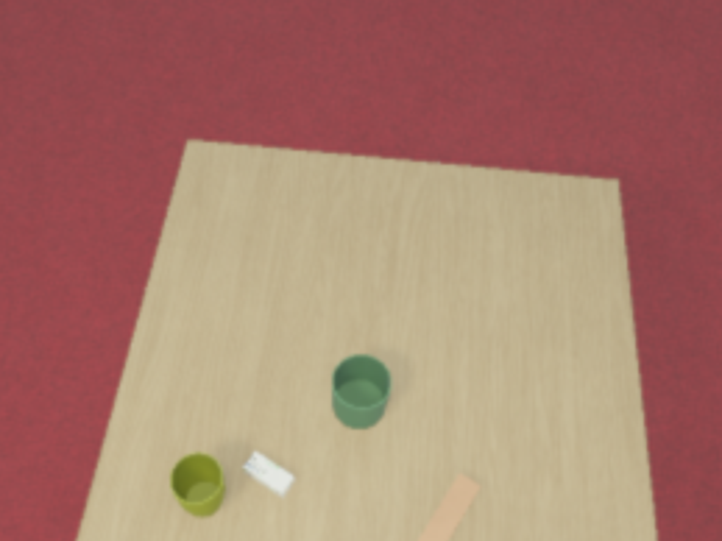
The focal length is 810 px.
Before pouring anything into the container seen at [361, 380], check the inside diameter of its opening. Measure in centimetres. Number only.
6.4
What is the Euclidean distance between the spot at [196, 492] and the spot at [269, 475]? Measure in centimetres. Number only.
8.2
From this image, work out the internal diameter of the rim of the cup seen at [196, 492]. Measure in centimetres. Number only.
5.2
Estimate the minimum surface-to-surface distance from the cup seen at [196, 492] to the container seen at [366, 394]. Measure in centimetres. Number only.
14.6
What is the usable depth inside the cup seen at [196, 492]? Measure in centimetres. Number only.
6.9
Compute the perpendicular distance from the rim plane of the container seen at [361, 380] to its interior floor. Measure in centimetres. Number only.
5.9
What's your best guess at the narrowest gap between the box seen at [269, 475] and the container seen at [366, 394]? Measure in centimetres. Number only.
8.7
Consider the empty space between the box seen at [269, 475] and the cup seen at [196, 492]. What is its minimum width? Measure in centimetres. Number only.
2.9
